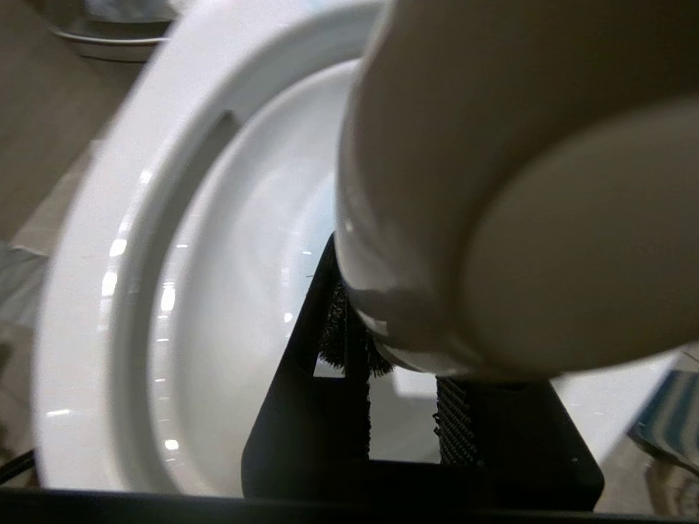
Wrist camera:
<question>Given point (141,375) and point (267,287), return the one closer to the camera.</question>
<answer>point (141,375)</answer>
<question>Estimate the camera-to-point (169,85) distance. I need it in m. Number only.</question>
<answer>0.306</answer>
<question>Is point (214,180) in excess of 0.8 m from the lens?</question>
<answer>No</answer>
